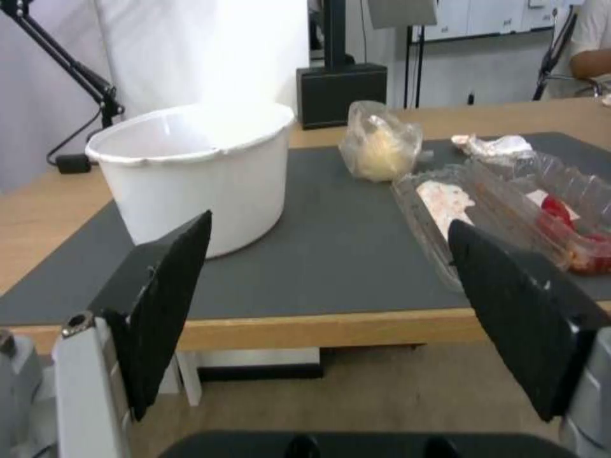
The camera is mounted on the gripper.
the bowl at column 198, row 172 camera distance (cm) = 29
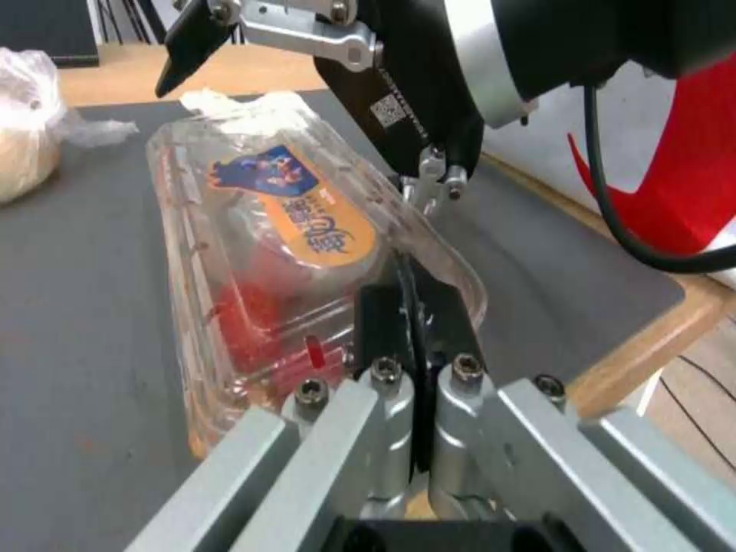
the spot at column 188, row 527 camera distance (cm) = 6
